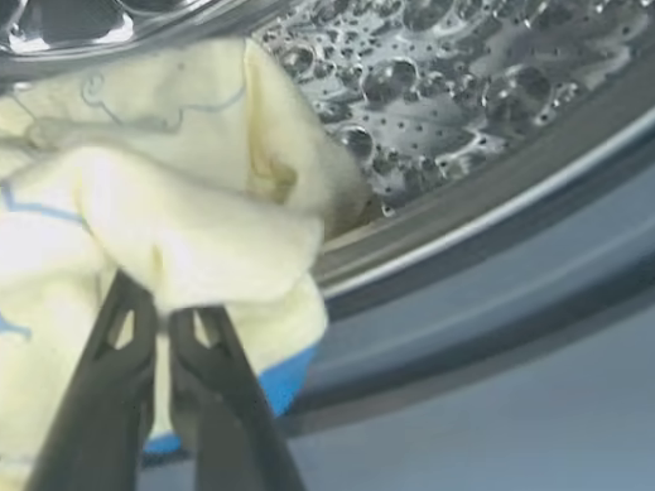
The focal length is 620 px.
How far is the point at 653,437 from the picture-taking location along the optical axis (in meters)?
0.12

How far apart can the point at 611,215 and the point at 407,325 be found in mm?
46

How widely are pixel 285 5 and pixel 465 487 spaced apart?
29.6 cm

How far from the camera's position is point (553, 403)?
13.1 centimetres

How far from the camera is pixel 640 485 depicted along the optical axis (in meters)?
0.12

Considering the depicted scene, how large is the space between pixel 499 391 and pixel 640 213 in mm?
43

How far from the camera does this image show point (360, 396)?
0.485 ft

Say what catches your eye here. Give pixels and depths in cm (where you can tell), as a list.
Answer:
- pale yellow garment (61, 246)
- smooth grey gasket (611, 302): 13.4 cm

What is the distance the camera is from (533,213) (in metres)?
0.14

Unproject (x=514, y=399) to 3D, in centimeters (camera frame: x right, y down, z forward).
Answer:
(3.4, 2.9, 13.5)

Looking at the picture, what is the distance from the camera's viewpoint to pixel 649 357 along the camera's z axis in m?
0.13

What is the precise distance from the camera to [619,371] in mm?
128

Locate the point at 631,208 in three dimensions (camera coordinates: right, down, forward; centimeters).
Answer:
(5.7, -0.8, 13.6)

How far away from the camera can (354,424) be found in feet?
0.47
